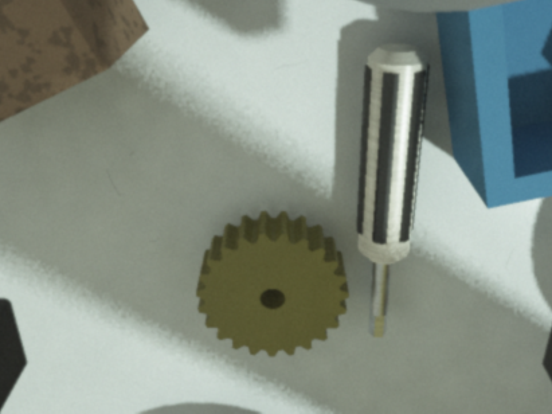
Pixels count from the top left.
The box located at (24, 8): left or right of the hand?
Left

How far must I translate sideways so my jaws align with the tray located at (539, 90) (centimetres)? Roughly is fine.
Right 8 centimetres

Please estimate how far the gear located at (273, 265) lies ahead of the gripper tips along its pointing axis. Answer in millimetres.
Approx. 73 millimetres

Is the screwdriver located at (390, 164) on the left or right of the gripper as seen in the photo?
Right

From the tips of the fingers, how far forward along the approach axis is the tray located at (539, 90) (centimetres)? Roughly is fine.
Approx. 9 centimetres

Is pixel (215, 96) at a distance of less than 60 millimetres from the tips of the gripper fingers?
No

